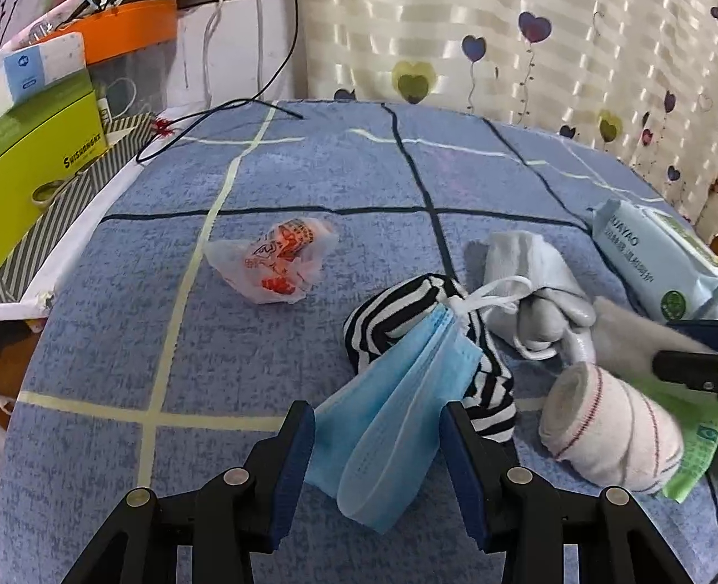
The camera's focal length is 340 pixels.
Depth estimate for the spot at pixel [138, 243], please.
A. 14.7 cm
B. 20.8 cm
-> B
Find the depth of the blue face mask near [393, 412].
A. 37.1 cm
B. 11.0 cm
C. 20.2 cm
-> B
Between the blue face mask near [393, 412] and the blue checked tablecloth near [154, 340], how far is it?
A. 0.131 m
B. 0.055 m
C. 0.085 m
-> A
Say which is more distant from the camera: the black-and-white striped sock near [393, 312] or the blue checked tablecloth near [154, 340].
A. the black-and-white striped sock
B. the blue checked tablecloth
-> B
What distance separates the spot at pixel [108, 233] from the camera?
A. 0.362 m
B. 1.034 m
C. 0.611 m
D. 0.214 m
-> D
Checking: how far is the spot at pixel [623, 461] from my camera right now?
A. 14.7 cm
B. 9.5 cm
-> B
